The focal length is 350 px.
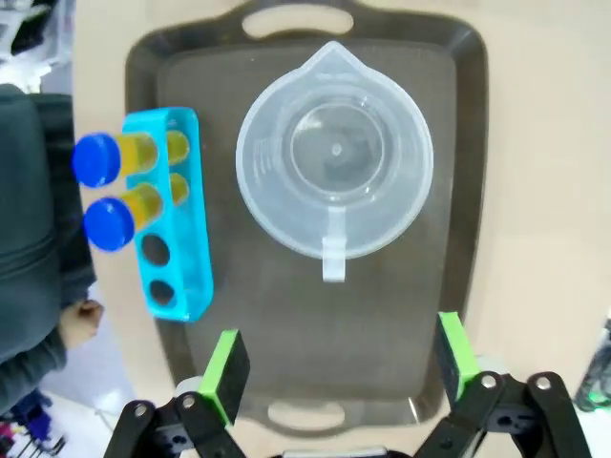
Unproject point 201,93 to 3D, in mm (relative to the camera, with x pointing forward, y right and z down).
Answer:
(263, -88, -118)

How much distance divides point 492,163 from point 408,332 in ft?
0.57

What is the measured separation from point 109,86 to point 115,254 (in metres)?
0.17

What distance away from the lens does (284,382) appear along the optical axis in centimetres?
34.9

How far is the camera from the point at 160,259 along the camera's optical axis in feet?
0.86

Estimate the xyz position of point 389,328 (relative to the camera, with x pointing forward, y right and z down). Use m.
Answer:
(0.315, 0.077, 0.090)

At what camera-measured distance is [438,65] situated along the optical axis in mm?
238

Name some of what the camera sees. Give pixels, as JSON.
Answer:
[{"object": "clear measuring beaker", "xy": [334, 157]}]

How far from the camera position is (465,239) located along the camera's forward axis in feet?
0.86

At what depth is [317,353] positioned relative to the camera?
33.2 cm

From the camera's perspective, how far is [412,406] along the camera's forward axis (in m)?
0.34

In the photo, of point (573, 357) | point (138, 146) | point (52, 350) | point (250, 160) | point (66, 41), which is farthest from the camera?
point (66, 41)

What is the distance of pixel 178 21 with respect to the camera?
0.25 metres

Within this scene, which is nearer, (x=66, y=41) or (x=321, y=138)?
(x=321, y=138)

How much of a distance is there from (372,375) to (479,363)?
261 millimetres

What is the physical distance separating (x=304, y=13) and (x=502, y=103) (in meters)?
0.18

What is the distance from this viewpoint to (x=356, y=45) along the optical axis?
24.0cm

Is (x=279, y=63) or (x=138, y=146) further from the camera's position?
(x=279, y=63)
